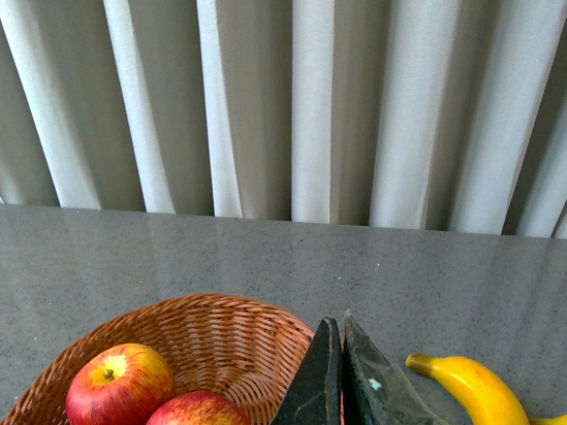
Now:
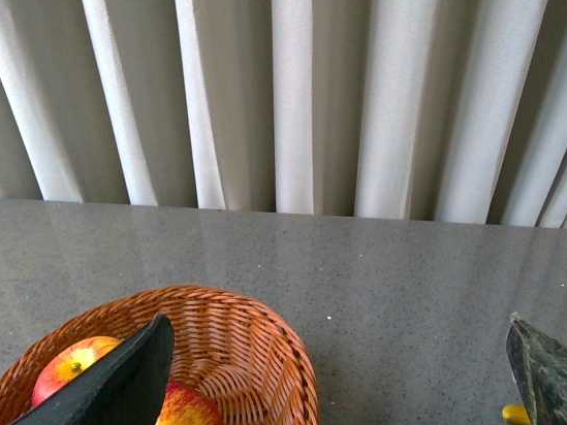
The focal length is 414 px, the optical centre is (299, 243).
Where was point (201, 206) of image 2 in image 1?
[218, 214]
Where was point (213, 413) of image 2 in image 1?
[243, 421]
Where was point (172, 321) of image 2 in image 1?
[198, 329]
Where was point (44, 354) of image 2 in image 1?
[75, 360]
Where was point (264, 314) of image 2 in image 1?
[290, 322]
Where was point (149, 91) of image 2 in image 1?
[169, 100]
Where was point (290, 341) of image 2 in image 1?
hidden
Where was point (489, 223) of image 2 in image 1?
[504, 233]
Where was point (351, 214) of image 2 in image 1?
[366, 223]
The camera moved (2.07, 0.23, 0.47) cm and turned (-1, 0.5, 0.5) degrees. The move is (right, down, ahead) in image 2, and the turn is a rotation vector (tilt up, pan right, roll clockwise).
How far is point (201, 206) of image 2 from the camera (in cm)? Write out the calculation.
In image 1: (218, 214)
Lens distortion: small
Without the rotation = (218, 214) rotated by (1, -0.5, -0.5) degrees = (214, 207)
Shift in x = 214 - 201 = 13 px
Pixels from centre = 214 - 299 = -85 px
Depth = (focal length · move right - pixels from centre · move ahead) / shift = (414 · 2.07 - (-85) · 0.47) / 13 = (856.98 - (-39.95)) / 13 = 896.93 / 13 = 69.0 cm
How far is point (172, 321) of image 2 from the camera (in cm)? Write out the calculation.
In image 1: (198, 329)
Lens distortion: small
Without the rotation = (198, 329) rotated by (1, -0.5, -0.5) degrees = (195, 323)
Shift in x = 195 - 172 = 23 px
Pixels from centre = 195 - 299 = -104 px
Depth = (focal length · move right - pixels from centre · move ahead) / shift = (414 · 2.07 - (-104) · 0.47) / 23 = (856.98 - (-48.88)) / 23 = 905.86 / 23 = 39.4 cm
